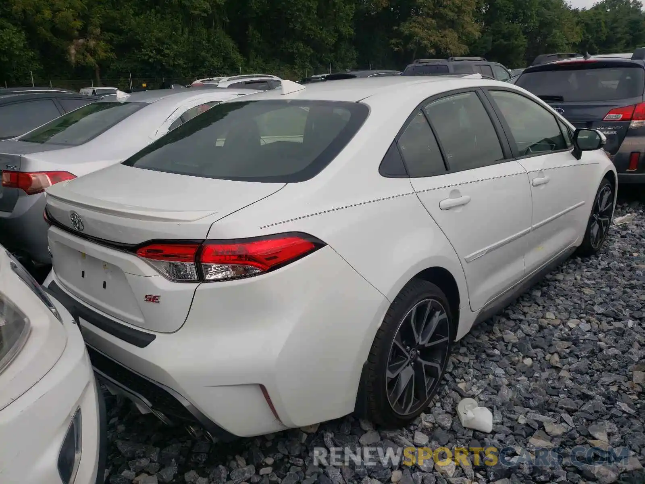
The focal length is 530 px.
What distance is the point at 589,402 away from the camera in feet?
8.87

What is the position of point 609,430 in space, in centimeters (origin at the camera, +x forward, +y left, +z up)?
(249, -136, -89)

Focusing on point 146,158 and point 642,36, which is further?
point 642,36

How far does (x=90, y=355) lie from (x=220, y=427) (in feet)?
2.27

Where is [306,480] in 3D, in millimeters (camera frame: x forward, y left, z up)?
(2250, 68, -1016)

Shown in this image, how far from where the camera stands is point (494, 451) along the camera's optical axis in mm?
2396

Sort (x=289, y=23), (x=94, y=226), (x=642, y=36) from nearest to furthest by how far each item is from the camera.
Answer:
(x=94, y=226) < (x=289, y=23) < (x=642, y=36)

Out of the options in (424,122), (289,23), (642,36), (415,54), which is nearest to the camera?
(424,122)

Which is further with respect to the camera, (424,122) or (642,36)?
(642,36)

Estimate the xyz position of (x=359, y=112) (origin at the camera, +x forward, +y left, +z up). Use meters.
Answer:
(2.45, -0.17, 0.60)

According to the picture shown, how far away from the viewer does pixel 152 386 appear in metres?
1.97

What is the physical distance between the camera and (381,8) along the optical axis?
43312mm

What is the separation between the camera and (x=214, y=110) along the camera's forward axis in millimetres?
3125

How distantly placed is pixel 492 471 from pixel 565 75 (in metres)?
5.27

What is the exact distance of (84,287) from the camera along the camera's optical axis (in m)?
2.26

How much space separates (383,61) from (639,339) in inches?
1815

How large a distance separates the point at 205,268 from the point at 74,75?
110ft

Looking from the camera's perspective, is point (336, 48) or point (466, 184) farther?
point (336, 48)

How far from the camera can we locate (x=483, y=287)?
9.43 feet

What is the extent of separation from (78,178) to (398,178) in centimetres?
156

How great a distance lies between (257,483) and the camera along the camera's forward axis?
7.35 feet

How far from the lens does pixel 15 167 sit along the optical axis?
151 inches

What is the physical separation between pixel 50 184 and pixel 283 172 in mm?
2443
